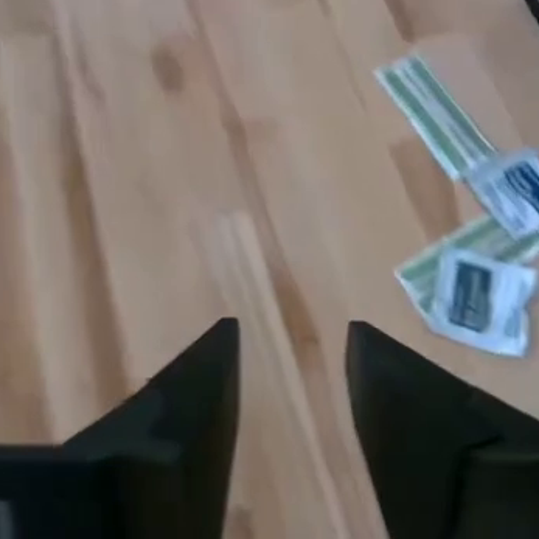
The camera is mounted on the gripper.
Q1. Suppose a light puff of air blows the white packet at <485, 289> slightly toward the camera's right. Do the white packet at <485, 289> and the green strip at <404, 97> end up closer together or further apart?
A1. Further apart

Q2. If only the right half of the picture were kept, would the green strip be cropped out?
A2. No

